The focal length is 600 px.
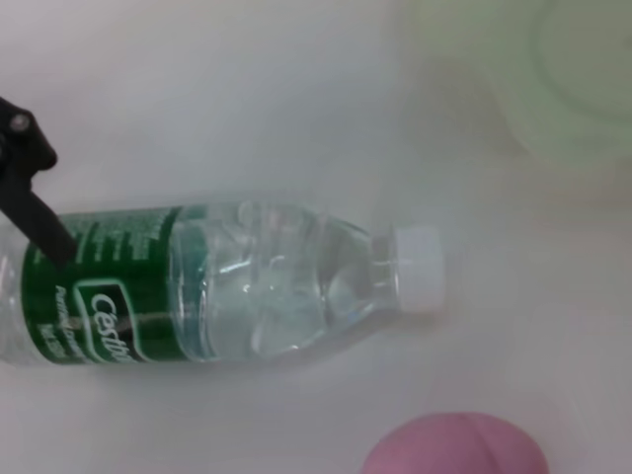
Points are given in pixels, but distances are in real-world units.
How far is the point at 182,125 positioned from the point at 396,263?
0.15 metres

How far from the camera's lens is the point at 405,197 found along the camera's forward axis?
0.887 feet

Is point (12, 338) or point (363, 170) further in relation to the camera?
point (363, 170)

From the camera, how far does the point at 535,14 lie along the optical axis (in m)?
0.30

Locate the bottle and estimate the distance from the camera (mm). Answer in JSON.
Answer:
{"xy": [248, 297], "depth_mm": 214}

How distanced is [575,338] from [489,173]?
81mm

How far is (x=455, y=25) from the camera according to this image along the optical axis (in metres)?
0.31

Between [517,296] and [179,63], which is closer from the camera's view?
[517,296]

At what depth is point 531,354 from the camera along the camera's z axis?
0.23 metres

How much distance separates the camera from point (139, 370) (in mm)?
251

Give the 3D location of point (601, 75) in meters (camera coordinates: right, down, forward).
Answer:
(0.130, -0.076, 0.280)

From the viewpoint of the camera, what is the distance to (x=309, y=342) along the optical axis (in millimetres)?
230

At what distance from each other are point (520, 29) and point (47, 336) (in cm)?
25.3

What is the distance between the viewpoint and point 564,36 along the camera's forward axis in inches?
11.54

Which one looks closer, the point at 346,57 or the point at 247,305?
the point at 247,305

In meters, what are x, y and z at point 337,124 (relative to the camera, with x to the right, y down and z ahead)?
(0.007, -0.056, 0.294)

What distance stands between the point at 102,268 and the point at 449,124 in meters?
0.17

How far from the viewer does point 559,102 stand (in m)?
0.28
